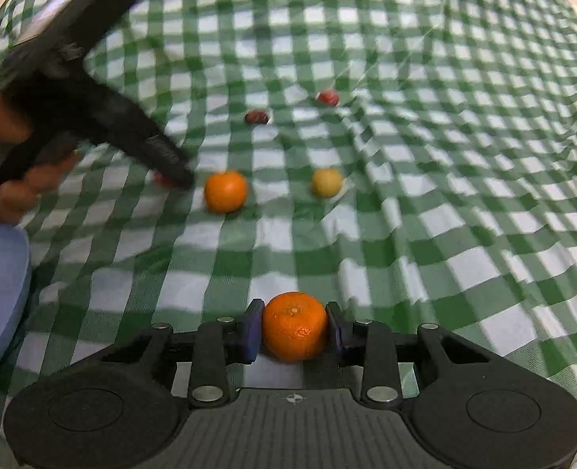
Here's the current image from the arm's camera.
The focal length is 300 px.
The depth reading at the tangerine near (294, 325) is 0.124m.
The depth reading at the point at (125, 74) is 0.402m.
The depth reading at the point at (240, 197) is 0.245m.
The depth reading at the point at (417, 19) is 0.414m.
